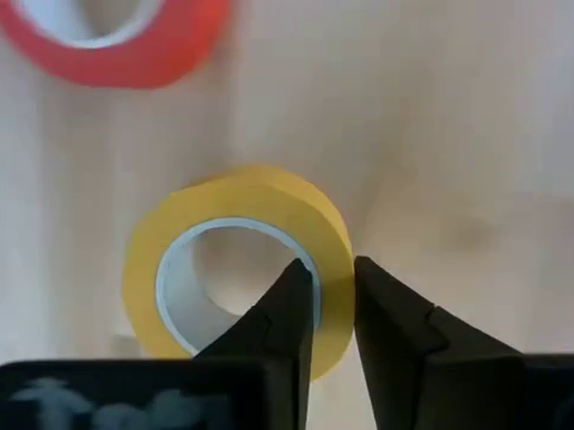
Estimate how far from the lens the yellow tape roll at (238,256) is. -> ~5 in
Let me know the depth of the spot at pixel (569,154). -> ~5 in
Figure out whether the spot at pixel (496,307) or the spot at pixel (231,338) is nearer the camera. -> the spot at pixel (231,338)
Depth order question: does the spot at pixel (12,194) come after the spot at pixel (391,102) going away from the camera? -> yes
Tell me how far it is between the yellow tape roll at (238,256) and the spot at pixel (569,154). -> ~4 in
